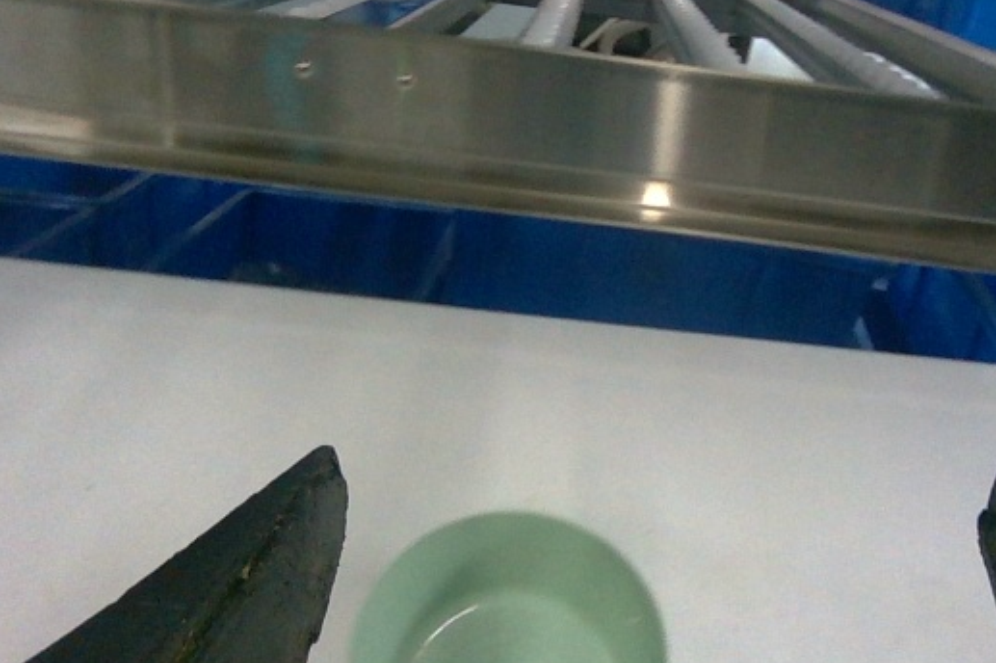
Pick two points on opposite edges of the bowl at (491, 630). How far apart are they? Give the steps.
Actual size ≈ 12.2 cm
Endpoints: (355, 630), (663, 630)
Size in the image = 663 − 355 = 308 px
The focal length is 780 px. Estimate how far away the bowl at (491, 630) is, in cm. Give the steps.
Distance from the camera = focal length × actual size ÷ size in the image = 780 × 12.2 ÷ 308 = 30.9 cm
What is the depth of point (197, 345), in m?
0.470
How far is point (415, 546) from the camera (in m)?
0.315
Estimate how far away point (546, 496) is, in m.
0.405
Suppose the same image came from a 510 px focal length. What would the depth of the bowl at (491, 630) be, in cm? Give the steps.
Distance from the camera = focal length × actual size ÷ size in the image = 510 × 12.2 ÷ 308 = 20.2 cm
